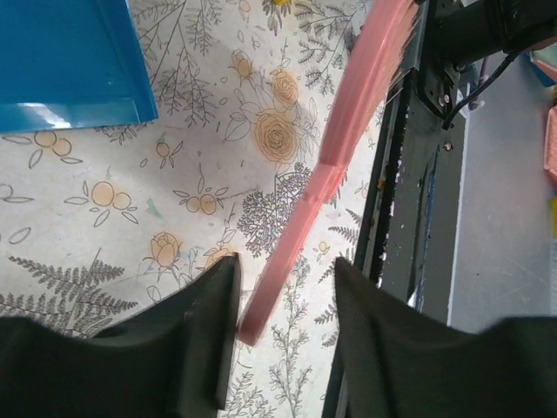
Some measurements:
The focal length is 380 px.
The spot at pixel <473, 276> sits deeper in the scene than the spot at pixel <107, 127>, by 0.237 m.
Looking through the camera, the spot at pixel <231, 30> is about 0.265 m away.
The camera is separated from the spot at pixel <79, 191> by 0.191 m.
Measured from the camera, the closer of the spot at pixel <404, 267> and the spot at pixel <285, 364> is the spot at pixel <285, 364>.
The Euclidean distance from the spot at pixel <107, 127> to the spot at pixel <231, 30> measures 0.118 m.
